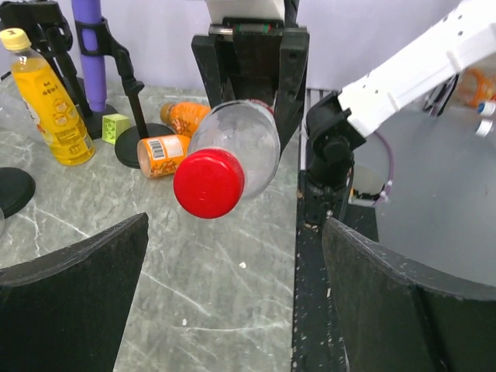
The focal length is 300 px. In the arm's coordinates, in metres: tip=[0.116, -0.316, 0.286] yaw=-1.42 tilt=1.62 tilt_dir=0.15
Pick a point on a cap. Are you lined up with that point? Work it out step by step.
Cap: at (209, 183)
Going straight down, the gripper lands at: (234, 223)
Error right in the image: about -0.011 m
Error up in the image: about 0.004 m
Image right, in the arm's axes = (cos(yaw), sin(yaw)) = (cos(-1.42), sin(-1.42)) = (0.150, -0.989)
Image up, in the arm's axes = (-sin(yaw), cos(yaw)) = (0.989, 0.150)
Move = error right * image right + error up * image up = -0.011 * (0.150, -0.989) + 0.004 * (0.989, 0.150) = (0.002, 0.011) m
Target = tip + move = (0.116, -0.316) + (0.002, 0.011) = (0.118, -0.305) m
Distance to move = sqrt(0.002^2 + 0.011^2) = 0.011 m
Lined up (within 0.02 m)? 0.011 < 0.02, so yes
